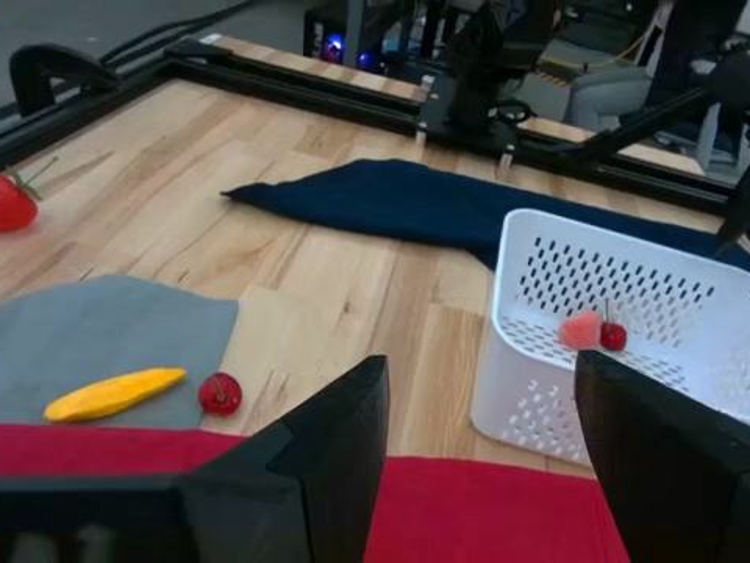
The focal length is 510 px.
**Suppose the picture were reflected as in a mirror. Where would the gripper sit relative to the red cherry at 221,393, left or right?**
Left.

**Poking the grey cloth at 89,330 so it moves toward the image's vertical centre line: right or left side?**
Left.

